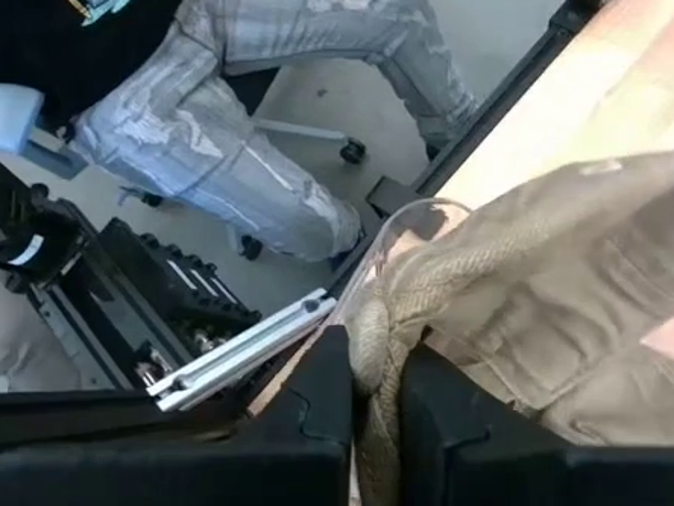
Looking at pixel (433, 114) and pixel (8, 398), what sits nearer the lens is pixel (8, 398).
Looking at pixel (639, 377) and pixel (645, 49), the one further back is pixel (645, 49).
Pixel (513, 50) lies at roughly 1.228m from the camera.
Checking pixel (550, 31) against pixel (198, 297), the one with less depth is pixel (550, 31).
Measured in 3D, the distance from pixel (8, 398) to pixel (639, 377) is 0.312m.
